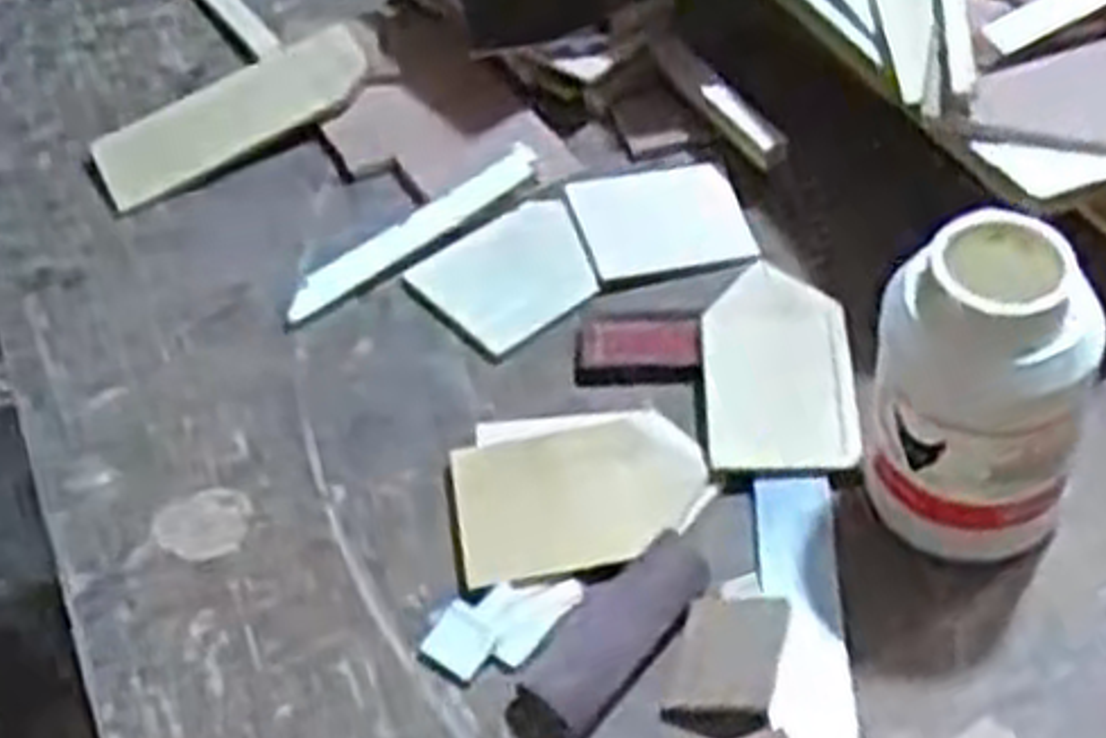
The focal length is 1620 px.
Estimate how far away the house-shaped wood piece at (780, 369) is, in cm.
85.4
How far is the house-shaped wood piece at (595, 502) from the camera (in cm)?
79.6
